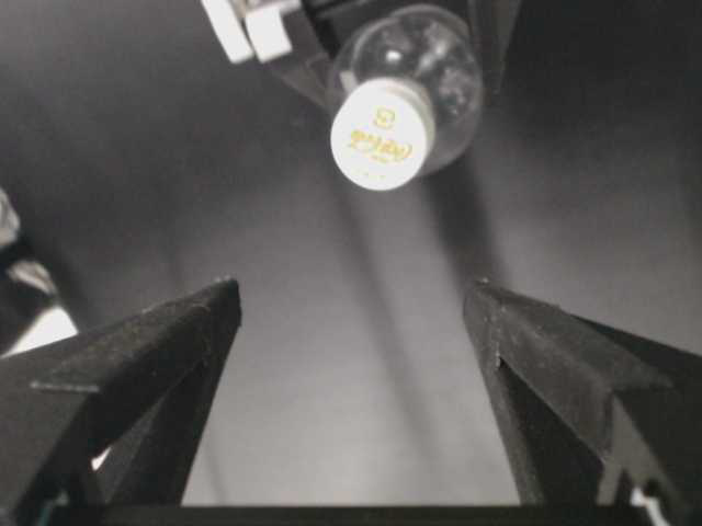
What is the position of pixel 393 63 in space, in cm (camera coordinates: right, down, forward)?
(1.8, -8.2, 27.7)

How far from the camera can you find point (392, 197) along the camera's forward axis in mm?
437

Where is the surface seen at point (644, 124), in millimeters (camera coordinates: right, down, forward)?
(164, -82, 392)

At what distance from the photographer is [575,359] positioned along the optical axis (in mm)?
98

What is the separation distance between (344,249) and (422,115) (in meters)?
0.231

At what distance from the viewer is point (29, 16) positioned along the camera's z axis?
437 millimetres

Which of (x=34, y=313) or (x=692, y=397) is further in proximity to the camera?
(x=34, y=313)

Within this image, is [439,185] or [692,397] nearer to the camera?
[692,397]

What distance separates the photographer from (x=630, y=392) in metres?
0.086

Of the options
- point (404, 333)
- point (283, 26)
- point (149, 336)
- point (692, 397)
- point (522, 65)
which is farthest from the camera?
point (404, 333)

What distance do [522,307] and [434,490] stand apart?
425 millimetres

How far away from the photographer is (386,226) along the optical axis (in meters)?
0.445

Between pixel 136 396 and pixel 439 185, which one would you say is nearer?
pixel 136 396

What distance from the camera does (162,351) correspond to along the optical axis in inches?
4.35

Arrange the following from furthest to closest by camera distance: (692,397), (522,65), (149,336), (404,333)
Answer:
(404,333)
(522,65)
(149,336)
(692,397)

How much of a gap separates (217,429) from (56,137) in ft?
0.781

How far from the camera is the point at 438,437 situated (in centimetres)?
50.1

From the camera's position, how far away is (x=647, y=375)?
0.092 metres

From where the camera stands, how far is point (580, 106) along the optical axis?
0.395 metres

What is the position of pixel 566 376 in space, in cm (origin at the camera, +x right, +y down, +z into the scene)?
(3.1, 1.4, 9.9)

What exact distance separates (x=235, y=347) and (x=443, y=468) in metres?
0.172

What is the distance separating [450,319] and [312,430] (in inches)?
5.45

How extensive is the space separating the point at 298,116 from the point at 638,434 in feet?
1.221
